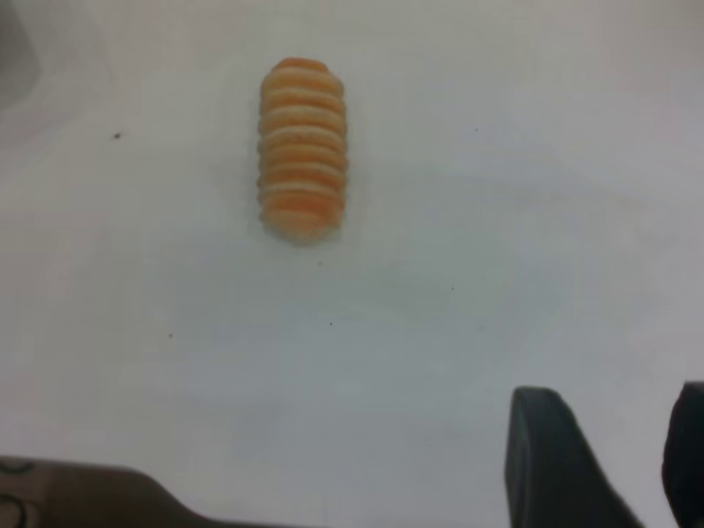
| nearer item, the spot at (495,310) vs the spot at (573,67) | the spot at (495,310) |
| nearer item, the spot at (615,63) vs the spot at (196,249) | the spot at (196,249) |
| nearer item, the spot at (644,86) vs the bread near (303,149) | the bread near (303,149) |
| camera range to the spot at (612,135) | 20.2 in |
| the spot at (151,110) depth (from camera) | 20.6 in |
